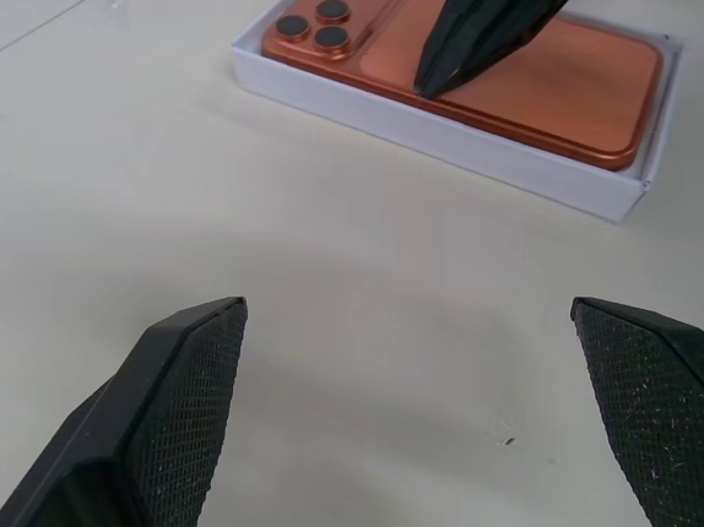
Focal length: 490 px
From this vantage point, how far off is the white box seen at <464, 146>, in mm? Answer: 190 mm
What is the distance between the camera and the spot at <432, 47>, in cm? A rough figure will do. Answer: 17 cm
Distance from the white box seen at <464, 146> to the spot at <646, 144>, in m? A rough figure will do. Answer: 0.07 m
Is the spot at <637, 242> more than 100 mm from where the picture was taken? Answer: Yep
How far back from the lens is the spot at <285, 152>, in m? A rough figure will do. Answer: 0.21 m
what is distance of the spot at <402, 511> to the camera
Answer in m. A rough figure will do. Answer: 0.13 m
